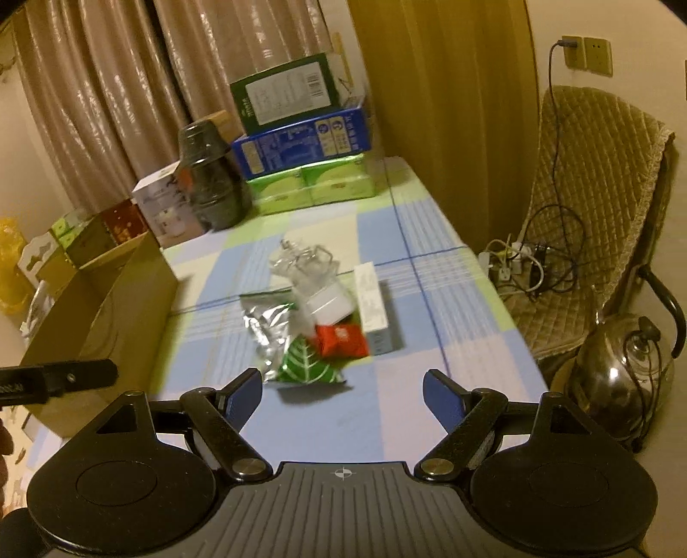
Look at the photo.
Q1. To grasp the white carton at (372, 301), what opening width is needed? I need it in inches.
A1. Just about 1.2 in.

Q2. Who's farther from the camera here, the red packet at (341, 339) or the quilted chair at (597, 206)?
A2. The quilted chair, by depth.

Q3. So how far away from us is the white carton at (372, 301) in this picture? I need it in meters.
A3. The depth is 0.365 m.

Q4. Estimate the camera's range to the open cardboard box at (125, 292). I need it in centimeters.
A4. It's roughly 40.1 cm from the lens.

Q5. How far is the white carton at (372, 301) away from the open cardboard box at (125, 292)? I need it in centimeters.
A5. It comes to 36.0 cm.

